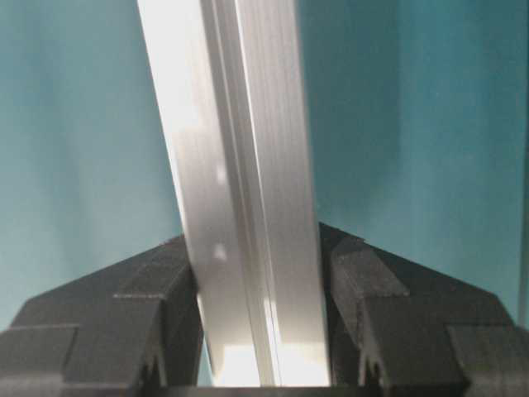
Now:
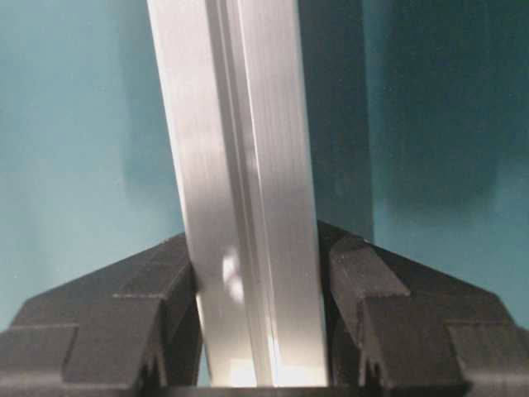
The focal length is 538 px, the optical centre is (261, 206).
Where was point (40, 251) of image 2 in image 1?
[73, 165]
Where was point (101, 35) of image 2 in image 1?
[112, 28]
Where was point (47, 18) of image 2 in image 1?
[79, 18]
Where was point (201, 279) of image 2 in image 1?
moved
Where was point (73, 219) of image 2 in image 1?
[94, 144]
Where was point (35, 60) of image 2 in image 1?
[71, 44]
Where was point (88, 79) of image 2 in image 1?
[104, 55]
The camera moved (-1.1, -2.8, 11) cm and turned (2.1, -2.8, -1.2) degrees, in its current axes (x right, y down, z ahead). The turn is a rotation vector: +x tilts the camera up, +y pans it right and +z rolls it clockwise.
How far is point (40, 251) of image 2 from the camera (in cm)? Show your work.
In image 1: (73, 165)
Lens distortion: small
Corrected for the turn = (73, 165) rotated by (-2.1, 2.8, 1.2) degrees = (103, 182)
Shift in y = 182 - 251 = -69 px
Pixels from centre = 182 - 206 = -24 px
Depth = (focal length * move down - pixels from centre * move ahead) / shift = (538 * (-2.8) - (-24) * 11) / (-69) = (-1506.4 - (-264)) / (-69) = -1242.4 / (-69) = 18.0 cm
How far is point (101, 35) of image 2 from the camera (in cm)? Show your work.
In image 1: (112, 28)
Lens distortion: small
Corrected for the turn = (112, 28) rotated by (-2.1, 2.8, 1.2) degrees = (145, 49)
Shift in x = 145 - 101 = 44 px
Pixels from centre = 145 - 261 = -116 px
Depth = (focal length * move right - pixels from centre * move ahead) / shift = (538 * (-1.1) - (-116) * 11) / 44 = (-591.8 - (-1276)) / 44 = 684.2 / 44 = 15.6 cm
